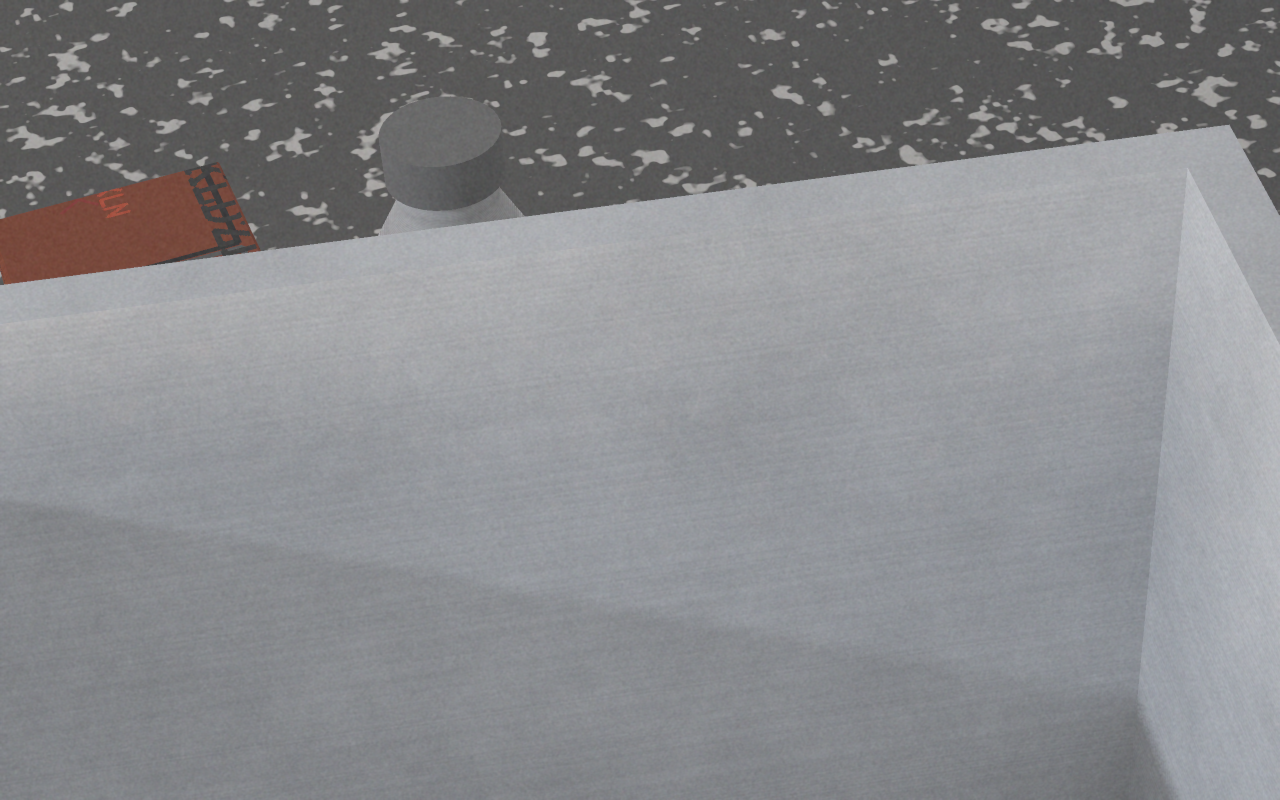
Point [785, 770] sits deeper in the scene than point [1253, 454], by 127 millimeters.
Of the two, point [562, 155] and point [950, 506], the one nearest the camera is point [950, 506].
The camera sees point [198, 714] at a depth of 643 millimeters.
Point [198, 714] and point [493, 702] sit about 72 millimeters from each other.
